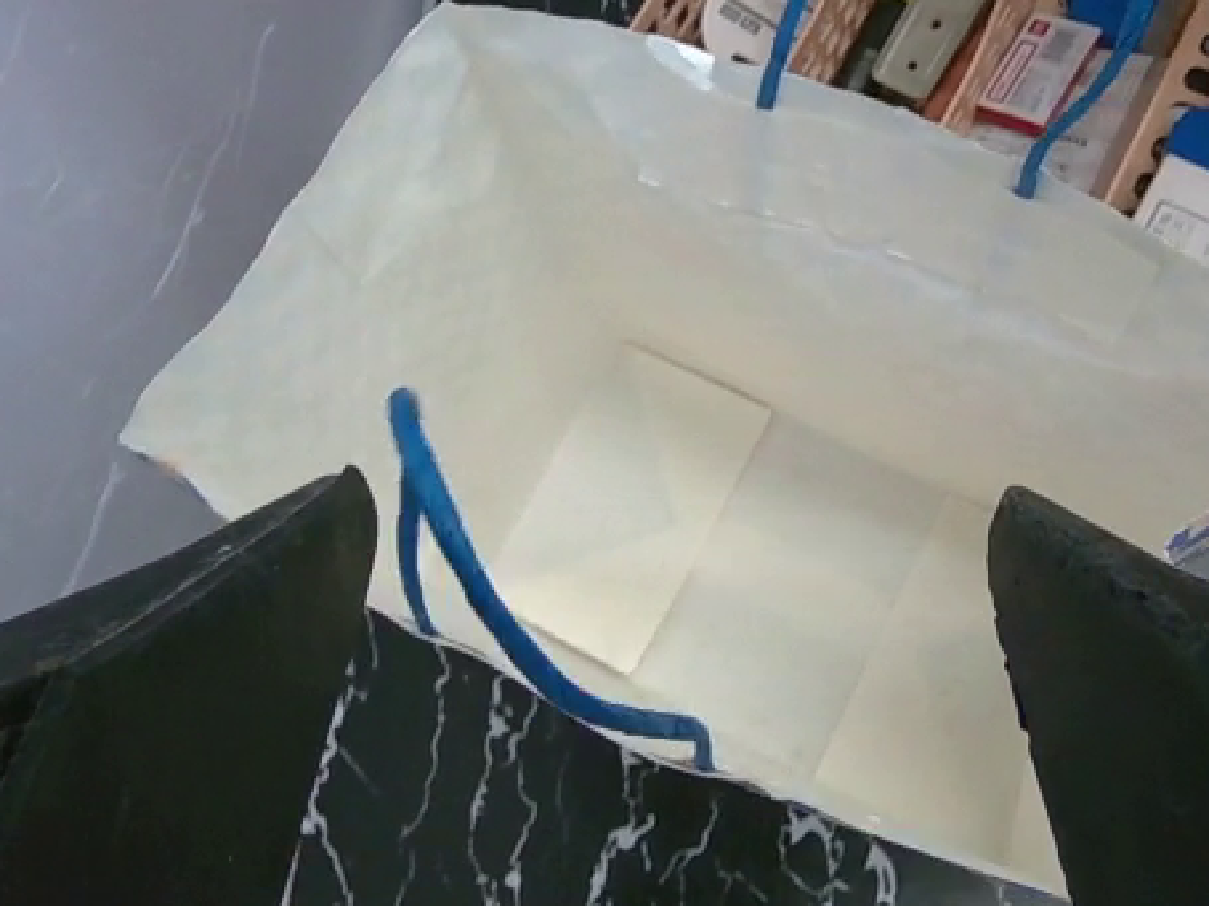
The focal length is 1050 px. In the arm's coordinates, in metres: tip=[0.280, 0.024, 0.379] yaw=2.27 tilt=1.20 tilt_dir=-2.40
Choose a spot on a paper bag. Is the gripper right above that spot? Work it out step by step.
Paper bag: at (740, 362)
Spot straight below the gripper: (776, 651)
Offset right in the image ≈ -0.013 m
Offset up in the image ≈ 0.132 m
Image right, in the arm's axes = (cos(yaw), sin(yaw)) = (cos(2.27), sin(2.27)) = (-0.644, 0.765)
Image up, in the arm's axes = (-sin(yaw), cos(yaw)) = (-0.765, -0.644)
Move = offset right * image right + offset up * image up = -0.013 * (-0.644, 0.765) + 0.132 * (-0.765, -0.644) = (-0.093, -0.095) m
New position = tip + move = (0.280, 0.024) + (-0.093, -0.095) = (0.187, -0.071) m
Distance to move = sqrt((-0.093)^2 + (-0.095)^2) = 0.133 m
Lined up (within 0.02 m)? 0.133 >= 0.02, so no
